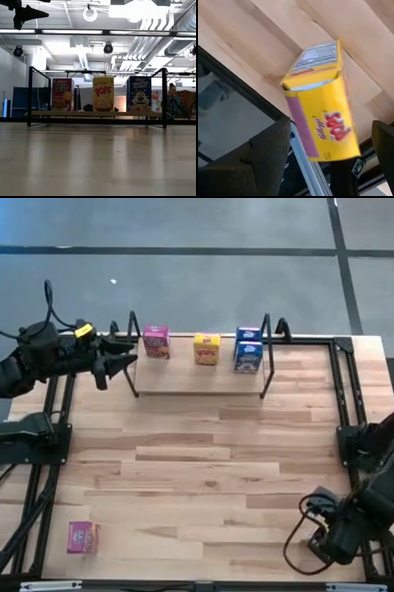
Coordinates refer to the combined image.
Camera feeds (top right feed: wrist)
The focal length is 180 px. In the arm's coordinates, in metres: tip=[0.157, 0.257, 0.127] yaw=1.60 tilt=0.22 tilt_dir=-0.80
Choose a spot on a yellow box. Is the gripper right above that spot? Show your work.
Yellow box: pixel (322, 103)
Spot straight below the gripper: (333, 120)
Offset right in the picture ~ -0.008 m
Offset up in the picture ~ 0.012 m
Picture right, in the arm's axes = (cos(yaw), sin(yaw)) = (cos(1.60), sin(1.60)) = (-0.029, 1.000)
Picture up, in the arm's axes = (-sin(yaw), cos(yaw)) = (-1.000, -0.029)
Move = offset right * picture right + offset up * picture up = -0.008 * (-0.029, 1.000) + 0.012 * (-1.000, -0.029) = (-0.012, -0.008) m
Target = tip + move = (0.157, 0.257) + (-0.012, -0.008) = (0.145, 0.249) m
Length of the move = sqrt((-0.012)**2 + (-0.008)**2) = 0.014 m
Lined up (within 0.02 m)? 0.014 < 0.02, so yes
